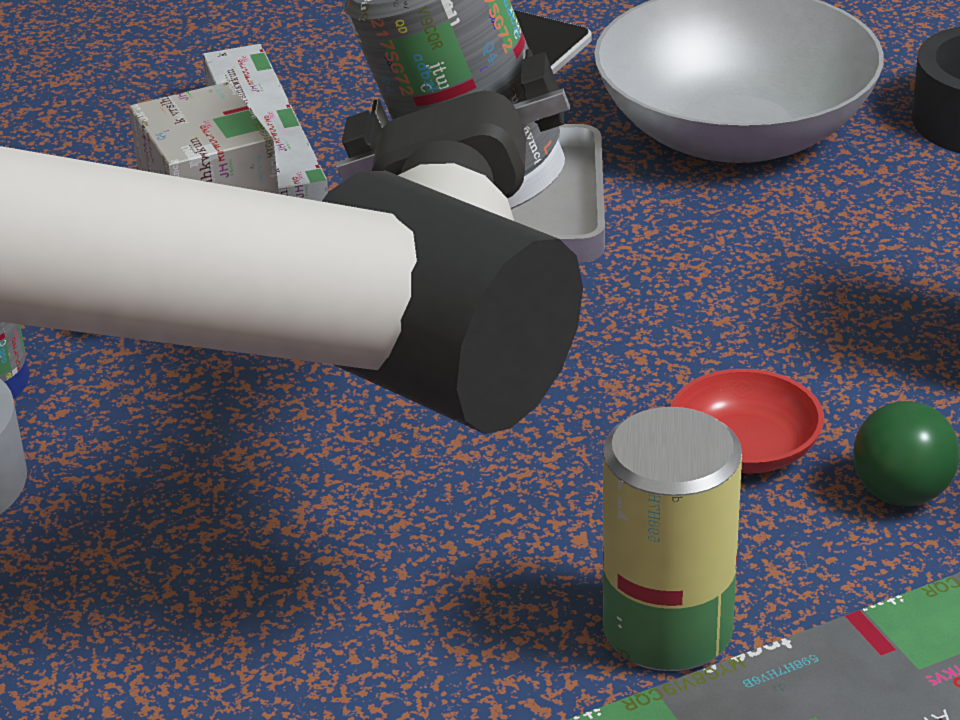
How far from the camera would you say point x=682, y=476 is? In cm, please. Roughly is fine.
It's 104 centimeters away.
Who's closer to the camera, point x=747, y=461 or the bowl near x=738, y=74?
Point x=747, y=461 is nearer.
I wonder if point x=740, y=305 is further away from the camera than the can near x=670, y=537. Return a boolean.
True
Estimate depth: the ball near x=906, y=453. In cm, please. Roughly is fine.
Somewhere near 117 centimeters.
